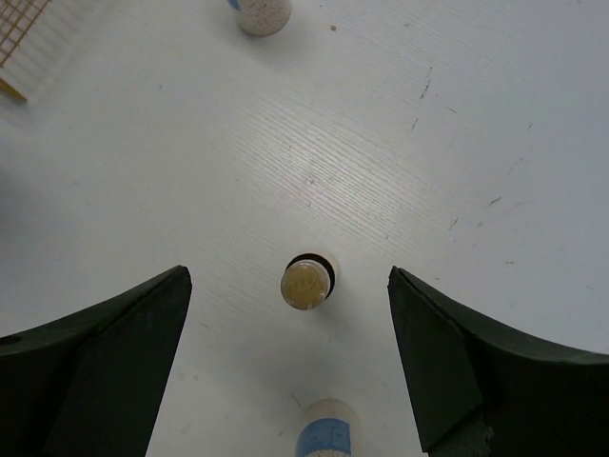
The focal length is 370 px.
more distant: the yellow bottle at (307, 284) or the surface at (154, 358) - The yellow bottle at (307, 284).
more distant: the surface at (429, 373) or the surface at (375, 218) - The surface at (375, 218).
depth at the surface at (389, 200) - 36.4 centimeters.
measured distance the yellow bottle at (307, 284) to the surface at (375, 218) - 17.0 centimeters.
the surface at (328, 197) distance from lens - 36.9 centimeters.
